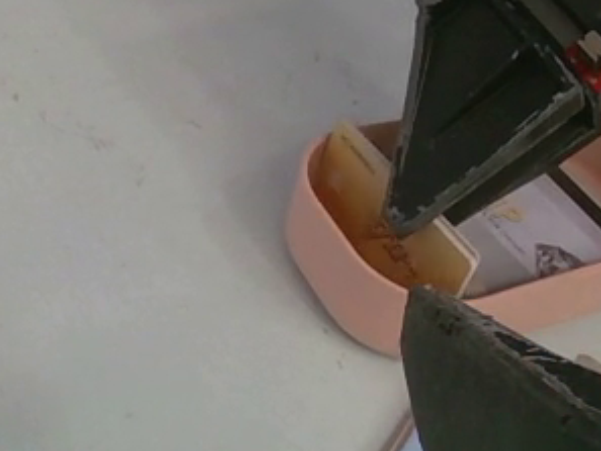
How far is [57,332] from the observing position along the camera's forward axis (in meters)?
0.32

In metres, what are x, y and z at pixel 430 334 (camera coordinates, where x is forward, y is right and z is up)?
(0.141, 0.019, -0.017)

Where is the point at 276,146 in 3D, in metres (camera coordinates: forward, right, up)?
(0.433, -0.014, 0.039)

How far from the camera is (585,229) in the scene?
424 millimetres

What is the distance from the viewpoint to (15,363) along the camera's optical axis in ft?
1.01

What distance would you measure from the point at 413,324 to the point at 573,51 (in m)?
0.19

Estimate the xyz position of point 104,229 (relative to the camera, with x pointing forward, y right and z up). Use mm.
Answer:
(366, -85, -2)

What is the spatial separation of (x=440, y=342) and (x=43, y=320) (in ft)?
0.74

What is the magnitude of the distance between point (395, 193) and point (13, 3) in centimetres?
26.0

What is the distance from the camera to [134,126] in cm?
41.7

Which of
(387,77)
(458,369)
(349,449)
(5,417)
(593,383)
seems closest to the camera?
(593,383)

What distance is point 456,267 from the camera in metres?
0.35

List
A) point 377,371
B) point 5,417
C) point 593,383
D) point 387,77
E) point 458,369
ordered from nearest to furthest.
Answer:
point 593,383
point 458,369
point 5,417
point 377,371
point 387,77

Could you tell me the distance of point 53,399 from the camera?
30.3cm

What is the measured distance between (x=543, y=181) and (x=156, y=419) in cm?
23.2

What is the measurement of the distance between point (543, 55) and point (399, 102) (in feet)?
0.59

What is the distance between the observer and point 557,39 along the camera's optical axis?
0.31 m

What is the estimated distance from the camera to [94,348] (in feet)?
1.06

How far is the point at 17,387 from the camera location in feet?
0.99

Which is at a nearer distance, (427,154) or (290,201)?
(427,154)

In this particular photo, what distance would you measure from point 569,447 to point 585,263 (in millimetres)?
304

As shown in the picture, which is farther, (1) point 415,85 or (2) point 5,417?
(1) point 415,85

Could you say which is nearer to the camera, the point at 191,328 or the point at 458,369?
the point at 458,369
